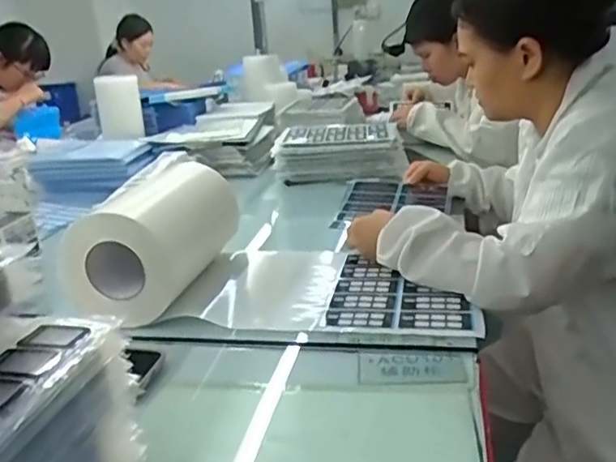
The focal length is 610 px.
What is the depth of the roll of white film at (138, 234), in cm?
89.8
